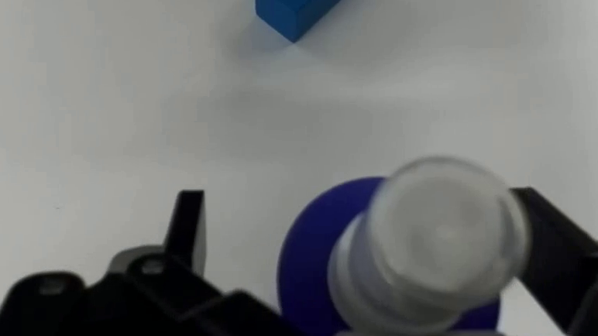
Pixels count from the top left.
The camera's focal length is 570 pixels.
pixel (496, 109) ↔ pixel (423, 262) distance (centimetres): 20.4
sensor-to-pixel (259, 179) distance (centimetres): 28.5
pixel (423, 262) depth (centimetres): 11.6
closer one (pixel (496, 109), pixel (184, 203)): pixel (184, 203)
